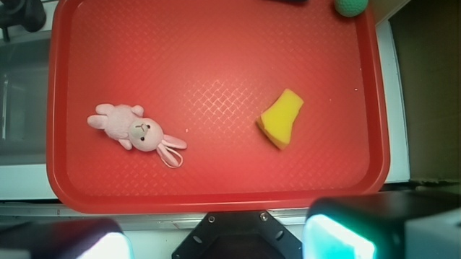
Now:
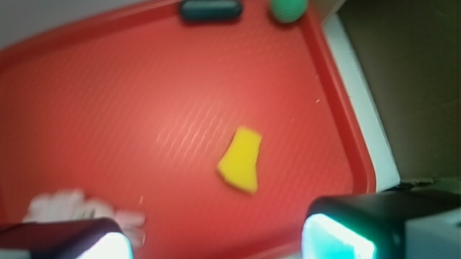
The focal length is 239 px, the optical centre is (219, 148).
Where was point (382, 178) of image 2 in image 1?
[394, 172]
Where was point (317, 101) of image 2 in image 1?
[355, 90]
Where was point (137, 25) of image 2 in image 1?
out of view
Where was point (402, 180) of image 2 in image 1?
[411, 179]
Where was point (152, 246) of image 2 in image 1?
[186, 170]
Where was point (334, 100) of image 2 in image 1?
[370, 92]
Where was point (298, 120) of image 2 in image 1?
[335, 100]
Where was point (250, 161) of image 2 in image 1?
[288, 119]
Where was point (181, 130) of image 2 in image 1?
[234, 82]
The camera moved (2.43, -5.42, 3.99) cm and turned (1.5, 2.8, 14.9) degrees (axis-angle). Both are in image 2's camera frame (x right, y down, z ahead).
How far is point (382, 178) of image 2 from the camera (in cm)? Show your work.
Match in image 1: (394, 172)
Lens distortion: too large to triangulate
Depth ≈ 26.4 cm
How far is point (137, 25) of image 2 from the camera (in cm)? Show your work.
Match in image 1: out of view, so can't triangulate
Depth ≈ 26.2 cm
